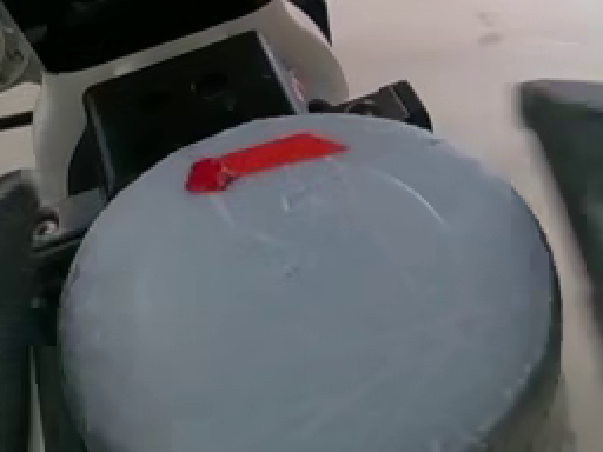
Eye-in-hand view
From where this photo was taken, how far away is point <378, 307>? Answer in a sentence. Looking through the camera, point <378, 307> is about 8.8 centimeters away.
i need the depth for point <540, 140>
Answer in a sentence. Measured from the camera, point <540, 140> is 9.8 centimeters away.
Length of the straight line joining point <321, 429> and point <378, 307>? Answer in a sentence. From point <321, 429> to point <378, 307> it is 1.3 centimeters.
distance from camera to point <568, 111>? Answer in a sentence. The z-distance from the camera to point <568, 111> is 9.4 centimeters.
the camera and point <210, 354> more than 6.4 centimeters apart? Yes
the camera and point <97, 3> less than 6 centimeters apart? No
